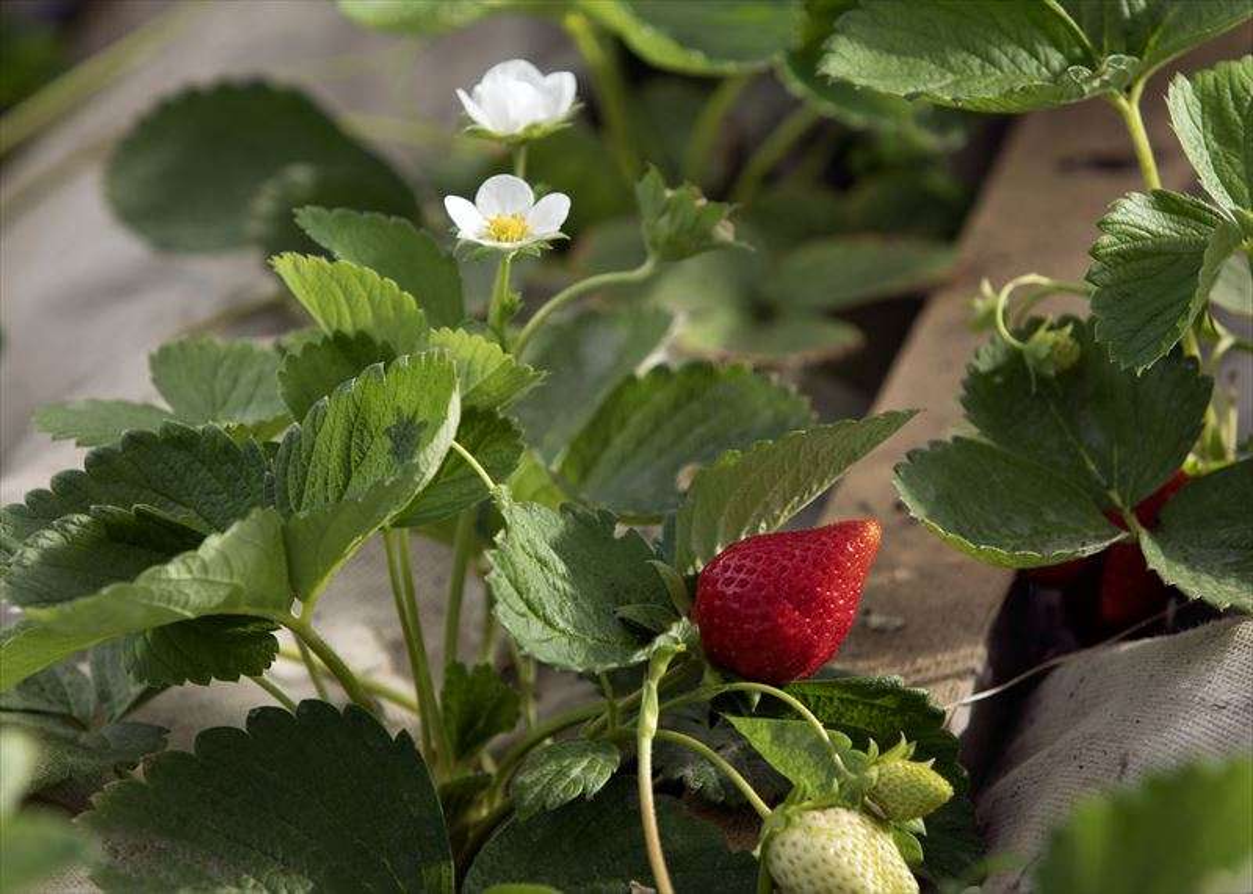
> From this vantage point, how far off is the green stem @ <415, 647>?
54.4cm
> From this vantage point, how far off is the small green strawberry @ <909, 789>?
47.7cm
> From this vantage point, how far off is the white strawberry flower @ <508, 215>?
54.4cm
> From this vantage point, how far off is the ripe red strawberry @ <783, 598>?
50.7cm
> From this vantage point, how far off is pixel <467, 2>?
70.7cm
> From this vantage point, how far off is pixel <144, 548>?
50.4cm
